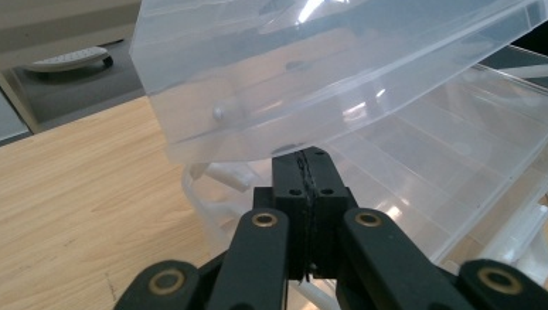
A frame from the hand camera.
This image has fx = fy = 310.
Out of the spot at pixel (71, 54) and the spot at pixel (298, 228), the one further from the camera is the spot at pixel (71, 54).
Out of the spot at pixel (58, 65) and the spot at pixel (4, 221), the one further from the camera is the spot at pixel (58, 65).
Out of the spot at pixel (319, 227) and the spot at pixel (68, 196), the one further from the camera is the spot at pixel (68, 196).
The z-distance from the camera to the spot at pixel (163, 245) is 299 millimeters.
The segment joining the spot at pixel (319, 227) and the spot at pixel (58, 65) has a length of 1978 millimeters.
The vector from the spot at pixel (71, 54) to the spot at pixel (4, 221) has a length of 1708 millimeters.
